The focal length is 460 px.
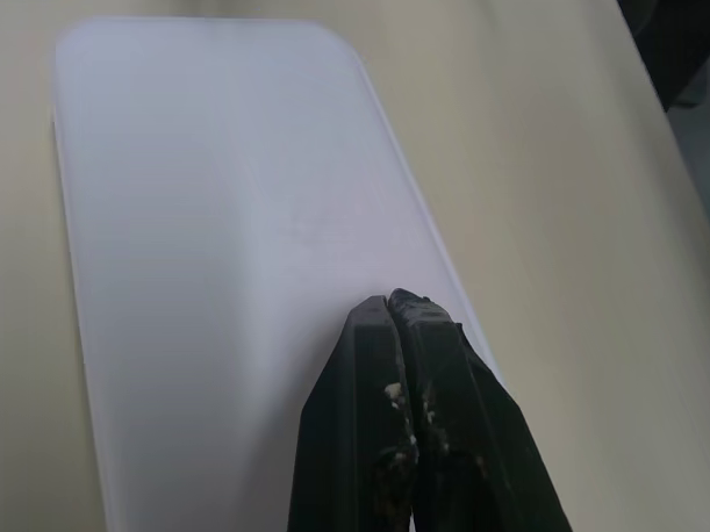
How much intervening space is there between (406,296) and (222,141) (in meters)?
0.06

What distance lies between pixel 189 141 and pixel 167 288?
0.04 metres

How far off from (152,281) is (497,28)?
0.19 m

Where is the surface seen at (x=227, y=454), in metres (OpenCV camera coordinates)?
(-0.023, 0.033, 0.080)

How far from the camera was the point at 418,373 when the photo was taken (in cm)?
6.5

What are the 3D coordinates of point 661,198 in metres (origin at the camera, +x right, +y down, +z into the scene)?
(0.125, -0.028, 0.186)

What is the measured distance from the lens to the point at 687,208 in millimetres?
187

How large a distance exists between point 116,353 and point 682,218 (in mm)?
206

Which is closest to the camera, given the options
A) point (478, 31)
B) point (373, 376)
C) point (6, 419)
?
point (373, 376)

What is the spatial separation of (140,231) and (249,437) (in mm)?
49

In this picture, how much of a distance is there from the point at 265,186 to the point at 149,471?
0.06m

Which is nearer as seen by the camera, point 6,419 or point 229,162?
point 6,419

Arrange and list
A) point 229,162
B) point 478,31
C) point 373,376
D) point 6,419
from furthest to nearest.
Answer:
point 478,31
point 229,162
point 6,419
point 373,376

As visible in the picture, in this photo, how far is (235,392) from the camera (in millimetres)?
85

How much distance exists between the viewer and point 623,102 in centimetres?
20.6

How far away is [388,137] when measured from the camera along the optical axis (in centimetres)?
13.1

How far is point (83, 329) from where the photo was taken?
0.09m

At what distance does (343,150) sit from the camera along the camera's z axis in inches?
4.72

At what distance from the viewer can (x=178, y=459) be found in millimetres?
79

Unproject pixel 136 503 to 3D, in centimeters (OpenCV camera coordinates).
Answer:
(-3.7, 4.1, 7.6)

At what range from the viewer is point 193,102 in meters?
0.11

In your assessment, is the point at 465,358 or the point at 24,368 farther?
the point at 24,368

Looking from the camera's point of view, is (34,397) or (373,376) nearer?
(373,376)
